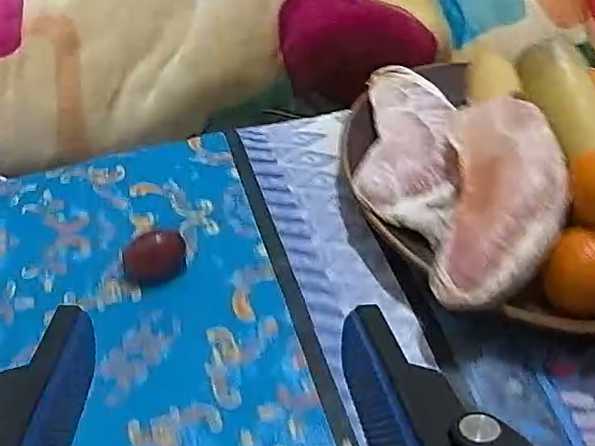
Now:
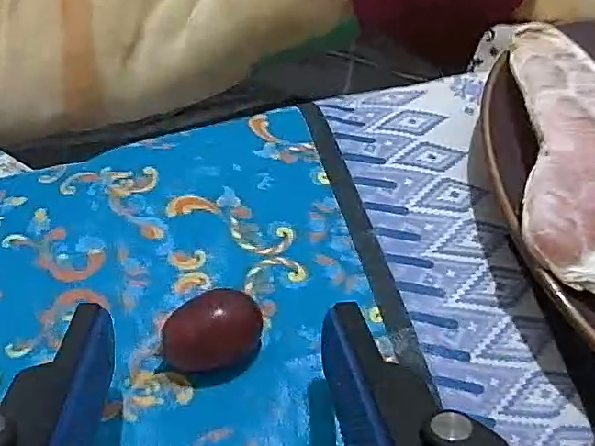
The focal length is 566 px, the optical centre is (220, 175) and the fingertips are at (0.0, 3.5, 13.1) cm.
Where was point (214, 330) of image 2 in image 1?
[156, 249]
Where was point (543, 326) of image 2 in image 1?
[379, 255]
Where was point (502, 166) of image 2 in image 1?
[352, 156]
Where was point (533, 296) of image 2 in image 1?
[372, 237]
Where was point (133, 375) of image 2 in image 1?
[104, 283]
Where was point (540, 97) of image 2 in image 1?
[384, 112]
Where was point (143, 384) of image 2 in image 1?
[110, 288]
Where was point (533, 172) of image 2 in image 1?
[367, 154]
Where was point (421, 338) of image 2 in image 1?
[293, 263]
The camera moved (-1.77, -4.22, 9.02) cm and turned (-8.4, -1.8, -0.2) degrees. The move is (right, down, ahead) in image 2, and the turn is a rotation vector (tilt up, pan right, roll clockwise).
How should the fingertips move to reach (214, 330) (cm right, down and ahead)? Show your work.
Same point in image 1: (156, 249)
Lens distortion: small
With the camera's turn undone = (156, 249) rotated by (8.4, 1.8, 0.2) degrees = (174, 165)
Shift in y = 165 − 330 = -165 px
Pixels from centre = 165 − 175 = -10 px
Depth = (focal length × move down − pixels from centre × move ahead) / shift = (566 × (-4.22) − (-10) × 9.02) / (-165) = (-2388.52 − (-90.2)) / (-165) = -2298.32 / (-165) = 13.9 cm
Right of the camera = (x − centre x) × depth / focal length = (214 − 220) × 13.9 / 566 = -0.1 cm
Down from the camera = (y − centre y) × depth / focal length = (330 − 175) × 13.9 / 566 = 3.8 cm
Offset = (right, down, depth) − fingertips = (-0.1, 3.8, 13.9) − (0.0, 3.5, 13.1) = (-0.1, 0.3, 0.8) cm
Is that point where the fingertips would close? maybe
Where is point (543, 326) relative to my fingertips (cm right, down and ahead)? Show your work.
Same point in image 1: (379, 255)
Lens distortion: too large to triangulate
Depth by eye ≈ 13.9 cm
Right of the camera ≈ 9.3 cm
Down from the camera ≈ 4.3 cm
Offset = (right, down, depth) − fingertips = (9.3, 4.3, 13.9) − (0.0, 3.5, 13.1) = (9.3, 0.8, 0.8) cm
Is that point where the fingertips would close? no
